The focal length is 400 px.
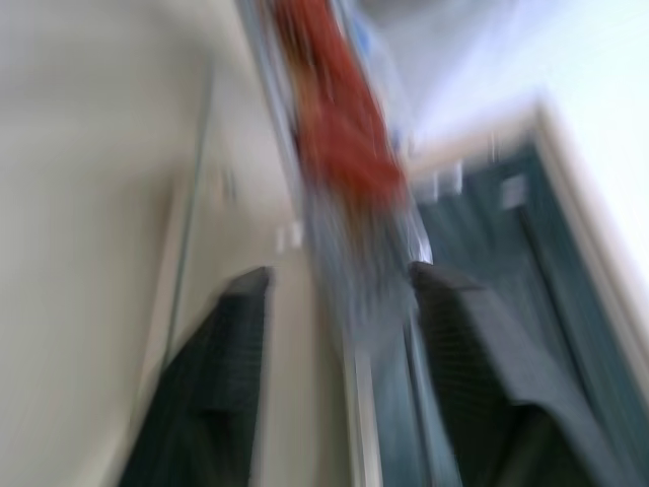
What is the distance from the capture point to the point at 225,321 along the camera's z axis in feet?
0.24

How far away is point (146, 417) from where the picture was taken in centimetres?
6.2

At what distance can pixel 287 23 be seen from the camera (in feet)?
0.39

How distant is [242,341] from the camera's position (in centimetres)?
7.3

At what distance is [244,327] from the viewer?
0.247ft

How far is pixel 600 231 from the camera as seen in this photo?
0.20 m

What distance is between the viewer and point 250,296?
0.08 m

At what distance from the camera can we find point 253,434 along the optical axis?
0.229 feet

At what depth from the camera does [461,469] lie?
6.8cm
